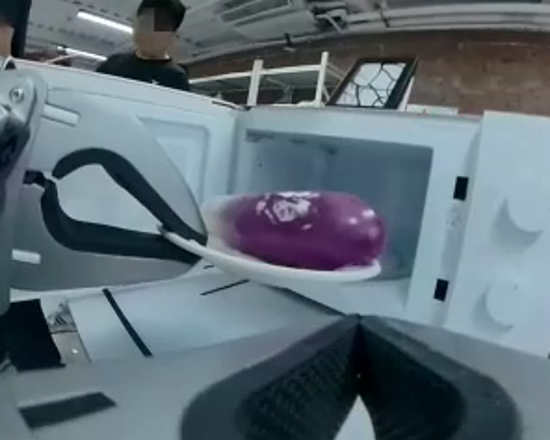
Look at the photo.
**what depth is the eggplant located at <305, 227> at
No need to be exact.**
15 centimetres

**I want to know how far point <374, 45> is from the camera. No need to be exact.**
245 centimetres

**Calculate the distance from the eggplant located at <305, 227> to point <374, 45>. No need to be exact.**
310 centimetres

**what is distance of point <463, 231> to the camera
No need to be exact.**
19 centimetres

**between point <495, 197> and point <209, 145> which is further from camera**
Point <209, 145>

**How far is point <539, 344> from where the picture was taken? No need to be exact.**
15 centimetres

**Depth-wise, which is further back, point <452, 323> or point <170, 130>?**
Point <170, 130>

